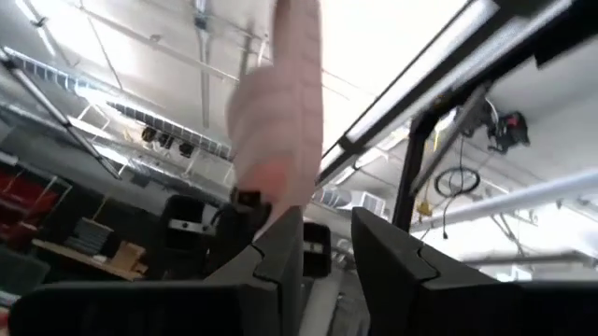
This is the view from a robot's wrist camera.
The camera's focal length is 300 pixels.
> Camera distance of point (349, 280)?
~496.9 centimetres
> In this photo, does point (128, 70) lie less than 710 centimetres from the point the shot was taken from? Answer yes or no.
Yes
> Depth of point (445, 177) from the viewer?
~253.0 centimetres
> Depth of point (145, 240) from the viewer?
~429.1 centimetres
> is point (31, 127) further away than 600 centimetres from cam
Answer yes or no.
No
